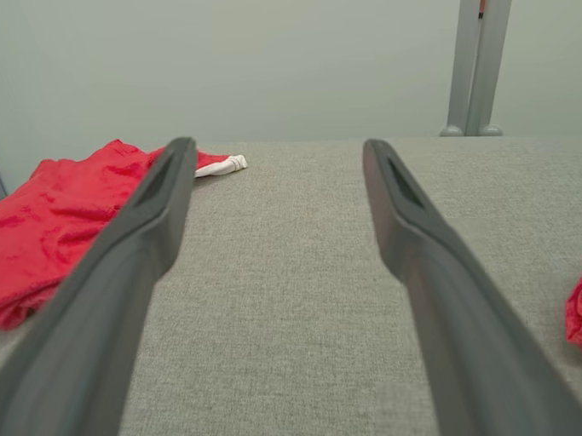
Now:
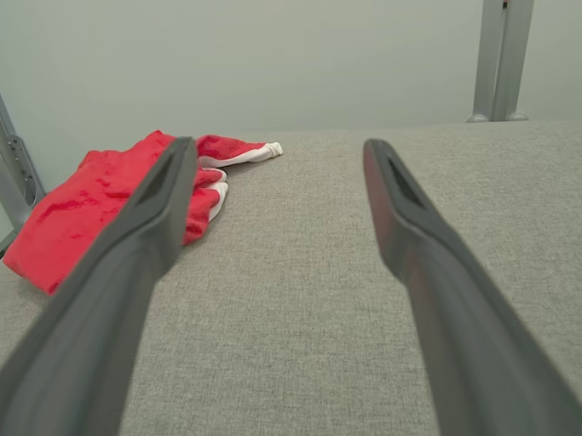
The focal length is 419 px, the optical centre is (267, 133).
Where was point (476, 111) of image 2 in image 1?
[450, 123]
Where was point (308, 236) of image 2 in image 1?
[265, 259]
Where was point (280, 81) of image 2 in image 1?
[254, 88]
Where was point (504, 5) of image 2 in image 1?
[479, 16]
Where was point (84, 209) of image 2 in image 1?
[25, 226]
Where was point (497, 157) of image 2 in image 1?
[465, 175]
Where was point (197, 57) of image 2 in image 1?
[168, 61]
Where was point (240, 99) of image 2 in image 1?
[213, 105]
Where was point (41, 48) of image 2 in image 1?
[6, 46]
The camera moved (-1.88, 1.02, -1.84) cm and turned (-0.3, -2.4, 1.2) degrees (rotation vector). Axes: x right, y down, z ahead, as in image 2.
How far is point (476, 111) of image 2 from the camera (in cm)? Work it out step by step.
In image 1: (450, 123)
Lens distortion: small
Corrected for the turn = (450, 123) rotated by (0.3, 2.4, -1.2) degrees = (471, 116)
Shift in x = 471 - 476 = -5 px, too small to triangulate
Depth: about 77.2 cm
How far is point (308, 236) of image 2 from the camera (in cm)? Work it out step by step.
In image 1: (265, 259)
Lens distortion: small
Corrected for the turn = (265, 259) rotated by (0.3, 2.4, -1.2) degrees = (285, 257)
Shift in x = 285 - 308 = -23 px
Pixels from centre = 285 - 267 = 18 px
Depth = (focal length * move right - pixels from centre * move ahead) / shift = (419 * (-1.88) - 18 * (-1.84)) / (-23) = (-787.72 - (-33.12)) / (-23) = -754.6 / (-23) = 32.8 cm
